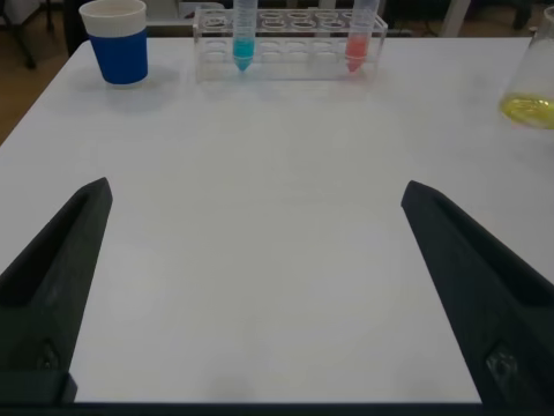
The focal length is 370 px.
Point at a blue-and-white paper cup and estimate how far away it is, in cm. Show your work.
Location: (114, 21)
Edge pixels: (91, 43), (145, 42)
Apparent size = sqrt((145 - 91)^2 + (43 - 42)^2) = 54 px
Real size ≈ 6.4 cm
Distance = focal length * real size / apparent size = 370 * 6.4 / 54 = 43.9 cm
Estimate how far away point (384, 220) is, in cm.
31.4
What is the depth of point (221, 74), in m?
0.509
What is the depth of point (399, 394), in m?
0.214
